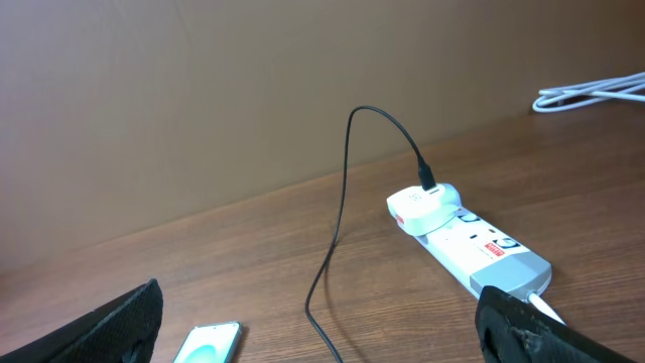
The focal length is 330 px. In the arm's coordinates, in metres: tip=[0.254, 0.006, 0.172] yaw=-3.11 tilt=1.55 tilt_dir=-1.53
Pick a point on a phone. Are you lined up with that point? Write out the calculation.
Phone: pixel (209, 346)
Spot straight below the gripper: below the image
Gap right in the image ~ -0.187 m
Gap up in the image ~ 0.162 m
Image right, in the arm's axes = (cos(yaw), sin(yaw)) = (cos(-3.11), sin(-3.11)) = (-1.000, -0.032)
Image up, in the arm's axes = (-sin(yaw), cos(yaw)) = (0.032, -1.000)
Move = gap right * image right + gap up * image up = -0.187 * (-1.000, -0.032) + 0.162 * (0.032, -1.000) = (0.192, -0.156) m
Goal = tip + move = (0.254, 0.006) + (0.192, -0.156) = (0.446, -0.150) m
Length of the move = sqrt(0.192**2 + (-0.156)**2) = 0.247 m
Lined up (within 0.02 m)? 0.247 >= 0.02, so no
